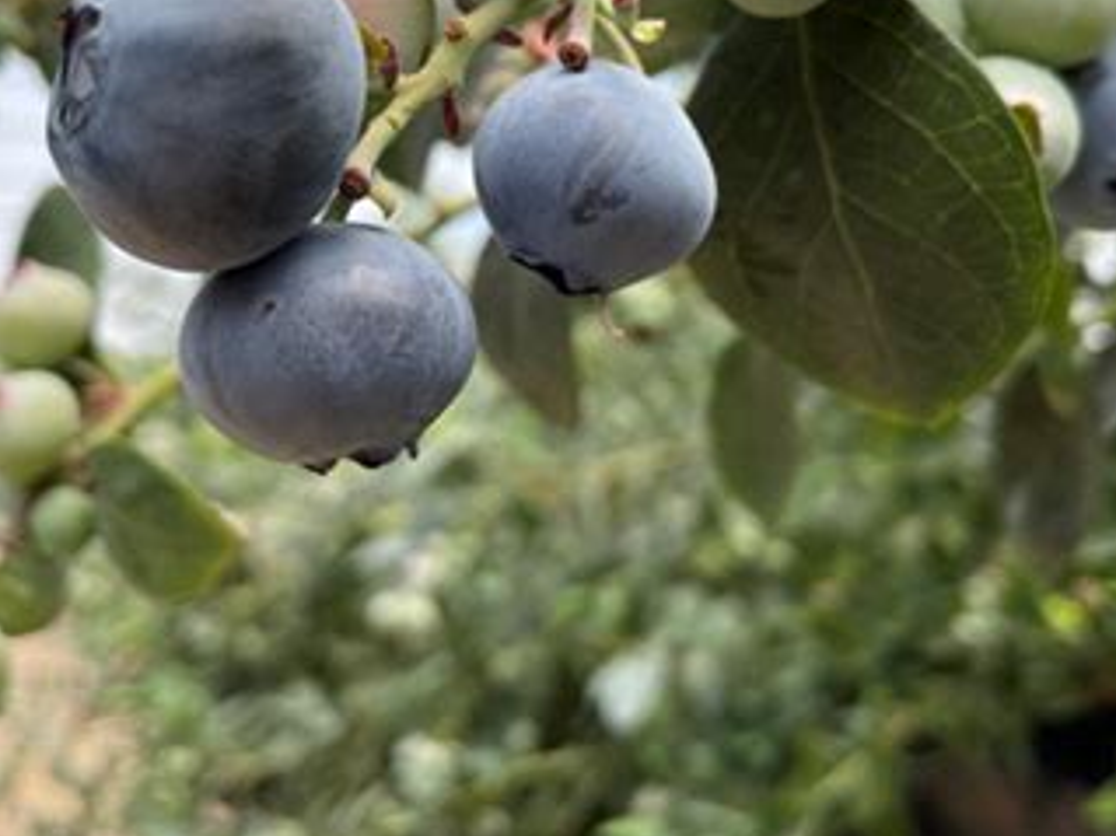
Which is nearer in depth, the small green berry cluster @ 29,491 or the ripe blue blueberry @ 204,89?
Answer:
The ripe blue blueberry
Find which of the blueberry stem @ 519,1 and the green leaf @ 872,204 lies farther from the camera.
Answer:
The green leaf
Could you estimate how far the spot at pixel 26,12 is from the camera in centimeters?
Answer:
Around 26.5 centimeters
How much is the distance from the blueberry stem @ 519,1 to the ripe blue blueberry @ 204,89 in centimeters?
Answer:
Around 3.0 centimeters
